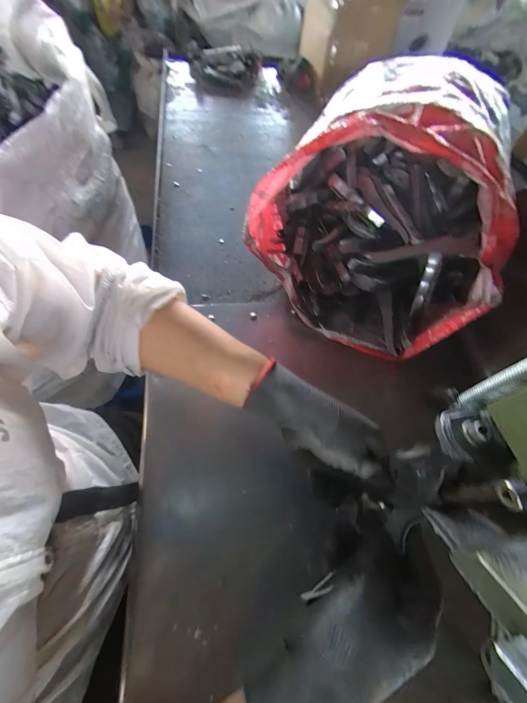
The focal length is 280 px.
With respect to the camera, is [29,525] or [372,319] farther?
[372,319]

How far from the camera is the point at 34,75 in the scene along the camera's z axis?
78.9 cm

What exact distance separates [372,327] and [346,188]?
0.211 meters

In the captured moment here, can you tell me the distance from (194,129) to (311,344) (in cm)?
75.9

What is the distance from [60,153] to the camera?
1.637 ft

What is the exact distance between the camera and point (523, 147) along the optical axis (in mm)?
691

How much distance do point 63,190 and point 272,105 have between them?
730mm

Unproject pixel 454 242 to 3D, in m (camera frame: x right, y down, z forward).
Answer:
(0.239, -0.139, 0.351)

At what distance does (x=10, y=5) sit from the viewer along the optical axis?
71.0 cm

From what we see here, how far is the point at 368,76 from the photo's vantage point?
48.1cm

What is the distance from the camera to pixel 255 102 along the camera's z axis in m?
0.888

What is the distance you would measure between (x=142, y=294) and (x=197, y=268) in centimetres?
29.7

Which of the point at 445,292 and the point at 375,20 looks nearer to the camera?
the point at 445,292

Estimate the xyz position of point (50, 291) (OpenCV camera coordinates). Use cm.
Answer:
(-15.2, -4.4, 19.2)

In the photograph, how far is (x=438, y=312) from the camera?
0.409 metres

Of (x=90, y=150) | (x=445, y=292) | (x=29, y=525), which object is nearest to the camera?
(x=29, y=525)

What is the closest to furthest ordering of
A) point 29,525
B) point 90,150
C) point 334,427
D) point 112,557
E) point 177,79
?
1. point 29,525
2. point 334,427
3. point 112,557
4. point 90,150
5. point 177,79

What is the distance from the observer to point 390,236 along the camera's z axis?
404mm

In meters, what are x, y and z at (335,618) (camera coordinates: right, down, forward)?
(0.047, 0.175, 0.192)

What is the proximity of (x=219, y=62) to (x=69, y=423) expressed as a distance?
4.360 ft

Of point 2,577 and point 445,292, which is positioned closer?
point 2,577

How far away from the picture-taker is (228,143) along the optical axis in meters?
0.703

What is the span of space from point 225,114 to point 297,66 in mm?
302
